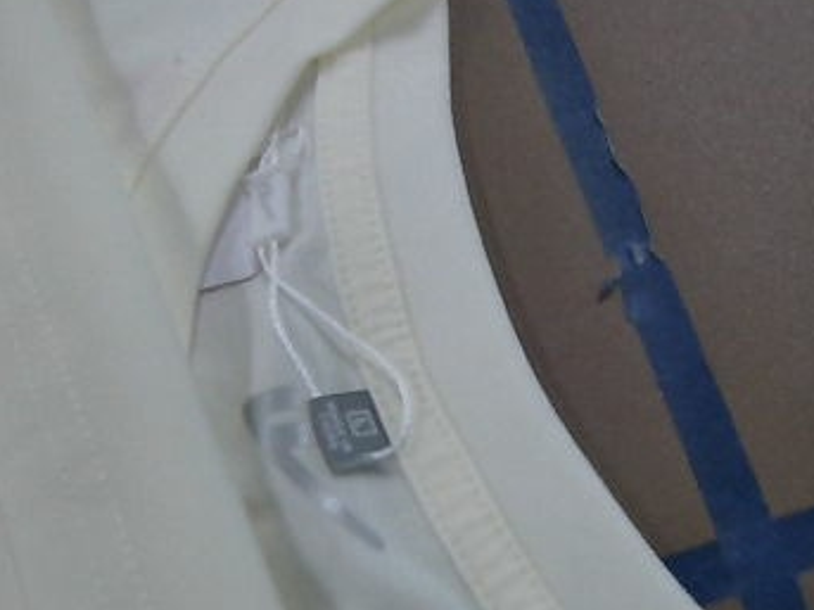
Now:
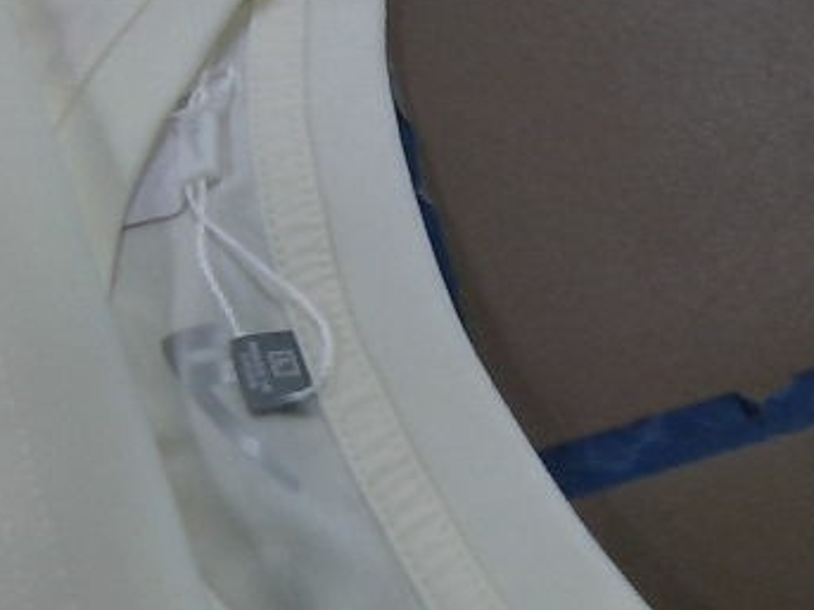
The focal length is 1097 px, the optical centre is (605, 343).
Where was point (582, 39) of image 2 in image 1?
[801, 71]
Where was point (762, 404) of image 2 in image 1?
out of view
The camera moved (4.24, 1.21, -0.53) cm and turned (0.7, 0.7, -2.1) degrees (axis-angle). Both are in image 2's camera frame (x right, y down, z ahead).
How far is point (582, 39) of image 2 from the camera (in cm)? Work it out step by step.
Match in image 1: (801, 71)
Lens distortion: small
Without the rotation = (801, 71) rotated by (-0.7, -0.7, 2.1) degrees = (796, 93)
Parallax in x = 796 - 582 = 214 px
Pixels from centre = 796 - 605 = 191 px
Depth = (focal length * move right - pixels from centre * move ahead) / parallax = (1097 * 4.24 - 191 * (-0.53)) / 214 = (4651.28 - (-101.23)) / 214 = 4752.51 / 214 = 22.2 cm
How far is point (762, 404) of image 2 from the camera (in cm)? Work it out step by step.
Match in image 1: out of view, so can't triangulate
Depth: about 19.1 cm
